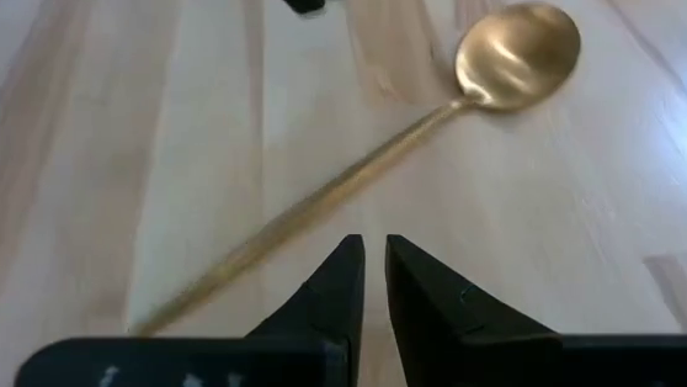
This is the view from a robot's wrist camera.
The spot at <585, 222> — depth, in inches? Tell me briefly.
The estimated depth of the spot at <585, 222> from the camera is 5.9 inches.

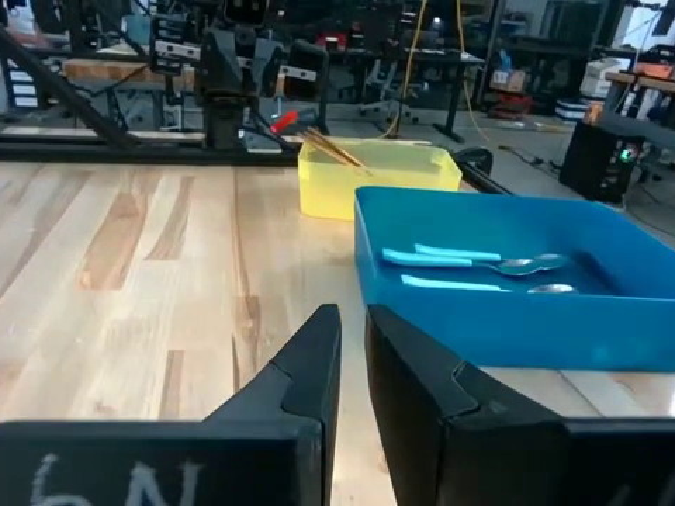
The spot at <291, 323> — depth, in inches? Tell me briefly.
The estimated depth of the spot at <291, 323> from the camera is 13.8 inches.

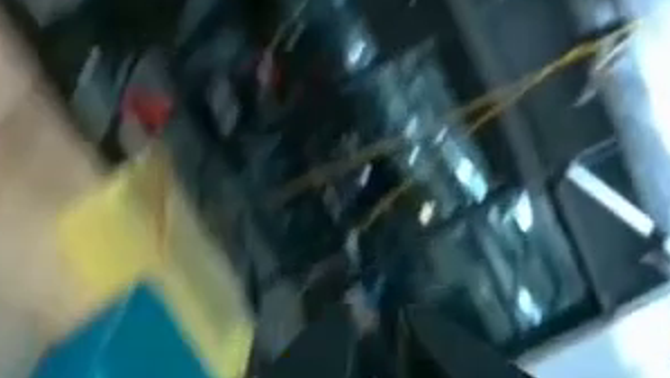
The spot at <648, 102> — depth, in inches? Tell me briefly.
The estimated depth of the spot at <648, 102> from the camera is 148.0 inches.

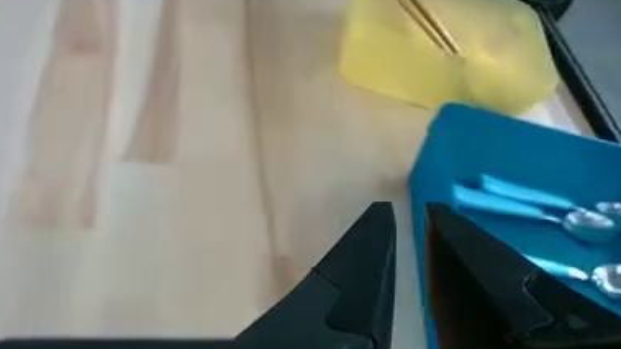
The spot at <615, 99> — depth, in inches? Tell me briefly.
The estimated depth of the spot at <615, 99> from the camera is 85.6 inches.

